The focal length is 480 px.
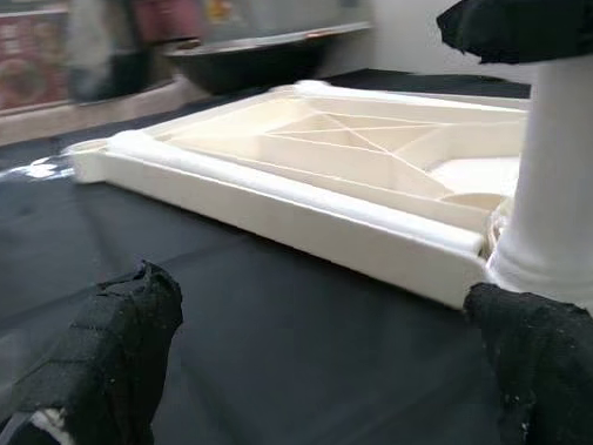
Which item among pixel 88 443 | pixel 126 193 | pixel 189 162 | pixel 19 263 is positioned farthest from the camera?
pixel 126 193

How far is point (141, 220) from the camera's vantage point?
1.346 ft

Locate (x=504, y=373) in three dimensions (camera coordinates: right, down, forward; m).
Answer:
(0.038, 0.028, 0.088)

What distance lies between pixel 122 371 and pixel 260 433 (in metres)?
0.136

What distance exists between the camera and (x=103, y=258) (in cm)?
35.1

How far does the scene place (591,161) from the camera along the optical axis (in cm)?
17.1

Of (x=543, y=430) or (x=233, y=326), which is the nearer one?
(x=543, y=430)

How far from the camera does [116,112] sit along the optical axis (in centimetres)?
103.9

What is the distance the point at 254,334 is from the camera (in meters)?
0.252

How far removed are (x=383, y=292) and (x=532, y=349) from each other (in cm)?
19.2

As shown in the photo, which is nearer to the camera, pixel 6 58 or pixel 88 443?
pixel 88 443

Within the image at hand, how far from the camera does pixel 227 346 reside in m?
0.245

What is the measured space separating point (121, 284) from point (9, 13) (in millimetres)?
1074

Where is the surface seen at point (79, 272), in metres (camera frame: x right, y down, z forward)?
(-0.152, 0.036, 0.336)

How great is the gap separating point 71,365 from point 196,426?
150 millimetres

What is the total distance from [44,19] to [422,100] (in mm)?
824

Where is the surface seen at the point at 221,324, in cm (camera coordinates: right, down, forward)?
(-4.1, 5.6, 26.3)

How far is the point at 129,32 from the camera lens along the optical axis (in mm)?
1080

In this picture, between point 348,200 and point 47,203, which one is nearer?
point 348,200

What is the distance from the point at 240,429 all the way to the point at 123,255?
199mm

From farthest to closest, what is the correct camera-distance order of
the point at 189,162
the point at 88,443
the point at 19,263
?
the point at 189,162 → the point at 19,263 → the point at 88,443

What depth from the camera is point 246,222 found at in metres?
0.360

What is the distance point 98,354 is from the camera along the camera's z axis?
66mm
